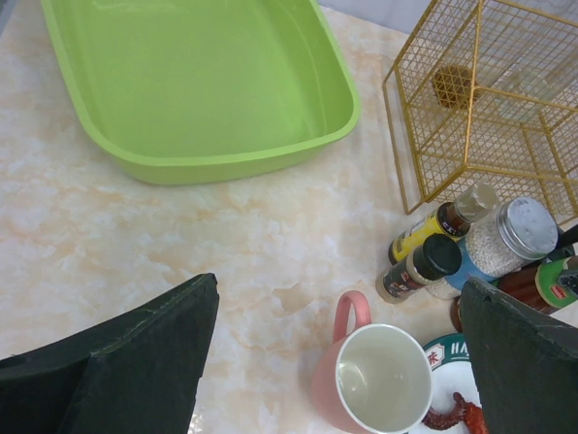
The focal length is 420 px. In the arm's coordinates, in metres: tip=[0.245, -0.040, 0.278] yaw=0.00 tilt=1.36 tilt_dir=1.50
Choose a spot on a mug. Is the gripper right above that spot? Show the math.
Mug: pixel (371, 376)
Going straight down, the gripper lands at: (233, 385)
Gap right in the picture ≈ 0.121 m
Gap up in the picture ≈ 0.010 m
Picture right, in the arm's axes = (cos(yaw), sin(yaw)) = (cos(0.00), sin(0.00)) = (1.000, 0.000)
Picture up, in the arm's axes = (-sin(yaw), cos(yaw)) = (0.000, 1.000)
Move = gap right × picture right + gap up × picture up = 0.121 × (1.000, 0.000) + 0.010 × (0.000, 1.000) = (0.121, 0.010) m
Target = tip + move = (0.245, -0.040) + (0.121, 0.010) = (0.366, -0.030) m
Length of the move = √(0.121² + 0.010²) = 0.121 m
Lined up (within 0.02 m)? 0.121 ≥ 0.02, so no
